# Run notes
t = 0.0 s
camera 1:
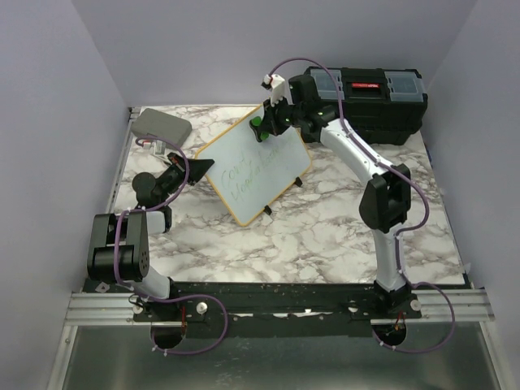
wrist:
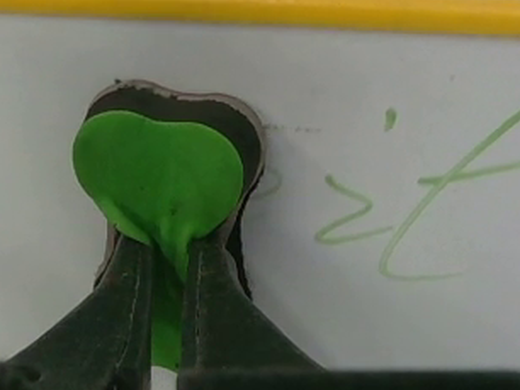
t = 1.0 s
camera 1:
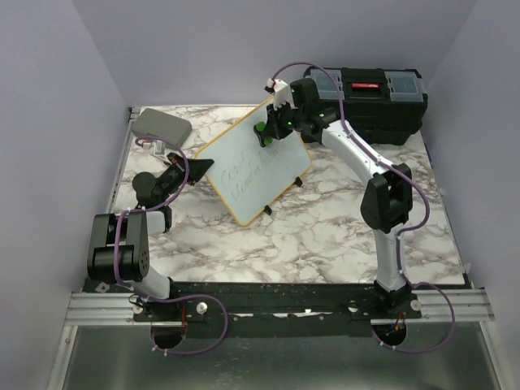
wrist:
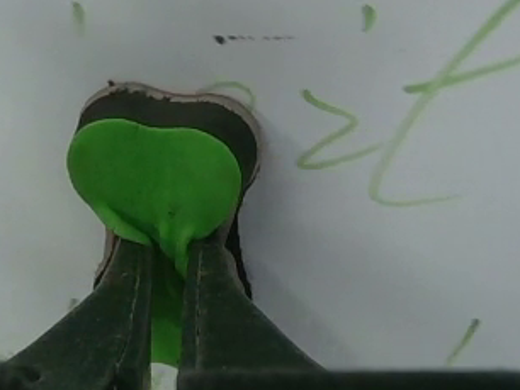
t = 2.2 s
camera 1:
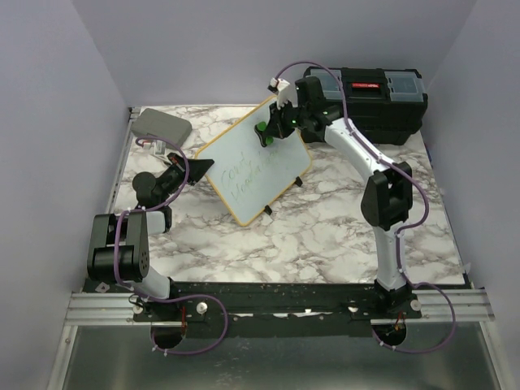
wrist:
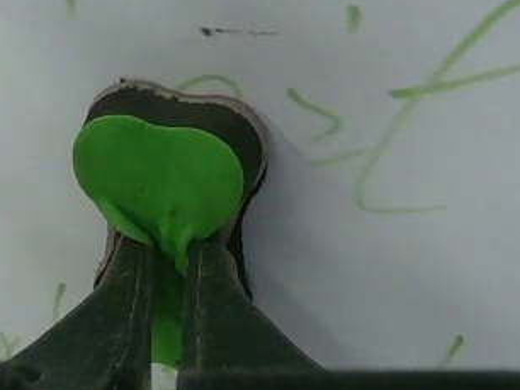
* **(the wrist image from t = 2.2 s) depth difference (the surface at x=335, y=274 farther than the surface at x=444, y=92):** 37 millimetres.
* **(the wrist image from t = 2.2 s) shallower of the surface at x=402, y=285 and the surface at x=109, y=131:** The surface at x=109, y=131.
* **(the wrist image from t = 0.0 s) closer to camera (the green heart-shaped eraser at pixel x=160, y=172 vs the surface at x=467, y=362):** The green heart-shaped eraser at pixel x=160, y=172.
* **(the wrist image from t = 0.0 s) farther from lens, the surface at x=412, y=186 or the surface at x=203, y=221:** The surface at x=412, y=186.
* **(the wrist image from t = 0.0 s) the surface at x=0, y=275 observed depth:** 194 millimetres.
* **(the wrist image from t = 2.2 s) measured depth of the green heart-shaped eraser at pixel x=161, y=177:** 123 millimetres.
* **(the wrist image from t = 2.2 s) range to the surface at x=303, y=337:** 182 millimetres.
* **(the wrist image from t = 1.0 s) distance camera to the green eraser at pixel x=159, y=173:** 125 millimetres.
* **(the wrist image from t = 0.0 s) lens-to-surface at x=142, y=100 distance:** 131 millimetres.
